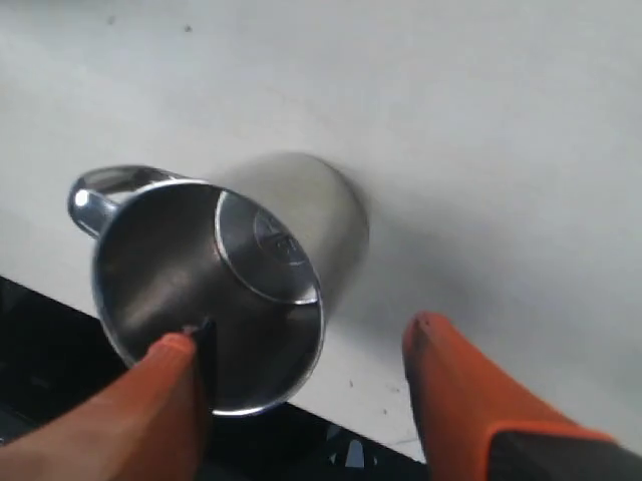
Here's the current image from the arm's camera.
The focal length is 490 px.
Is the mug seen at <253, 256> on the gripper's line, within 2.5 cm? No.
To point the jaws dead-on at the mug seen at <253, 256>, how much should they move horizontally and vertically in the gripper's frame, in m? Move 0.031 m to the left and 0.029 m down.
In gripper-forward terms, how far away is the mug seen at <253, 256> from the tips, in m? That'd be 0.120 m.
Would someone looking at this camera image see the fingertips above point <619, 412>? Yes.
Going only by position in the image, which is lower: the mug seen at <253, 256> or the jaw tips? The jaw tips are lower in the image.
